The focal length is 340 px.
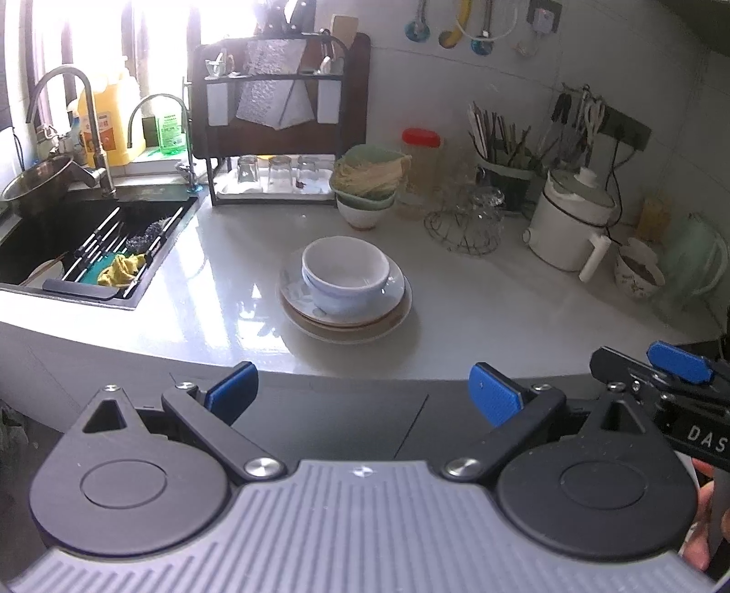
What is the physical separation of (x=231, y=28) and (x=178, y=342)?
2.669ft

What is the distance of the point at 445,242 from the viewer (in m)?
0.699

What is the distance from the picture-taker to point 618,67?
2.011 feet

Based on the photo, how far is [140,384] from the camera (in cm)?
44.0

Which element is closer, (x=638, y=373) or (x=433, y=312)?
(x=638, y=373)

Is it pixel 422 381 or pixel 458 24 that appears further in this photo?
pixel 458 24

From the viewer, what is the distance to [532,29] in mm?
589

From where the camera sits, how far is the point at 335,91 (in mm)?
589

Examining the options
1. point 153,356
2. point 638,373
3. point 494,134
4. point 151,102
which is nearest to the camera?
point 638,373

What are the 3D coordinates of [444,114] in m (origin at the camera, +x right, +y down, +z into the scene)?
(0.195, -0.422, 0.759)

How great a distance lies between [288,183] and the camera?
771 mm

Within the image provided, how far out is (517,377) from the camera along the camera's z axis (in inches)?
18.26

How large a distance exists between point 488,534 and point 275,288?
0.537 metres

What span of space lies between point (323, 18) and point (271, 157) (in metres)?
0.360

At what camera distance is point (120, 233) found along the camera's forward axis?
29.01 inches

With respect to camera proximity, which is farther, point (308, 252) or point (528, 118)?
point (528, 118)

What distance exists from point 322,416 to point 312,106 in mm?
575

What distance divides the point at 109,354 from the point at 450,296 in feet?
1.881

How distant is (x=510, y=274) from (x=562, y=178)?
0.807ft

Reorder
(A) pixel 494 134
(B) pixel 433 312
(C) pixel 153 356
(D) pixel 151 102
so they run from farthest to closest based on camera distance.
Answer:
(D) pixel 151 102
(A) pixel 494 134
(B) pixel 433 312
(C) pixel 153 356

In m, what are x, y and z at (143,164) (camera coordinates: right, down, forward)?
(-0.648, -0.353, 0.806)

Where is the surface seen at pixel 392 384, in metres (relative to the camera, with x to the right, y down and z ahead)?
(0.037, 0.134, 0.452)

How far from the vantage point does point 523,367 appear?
48.0 cm
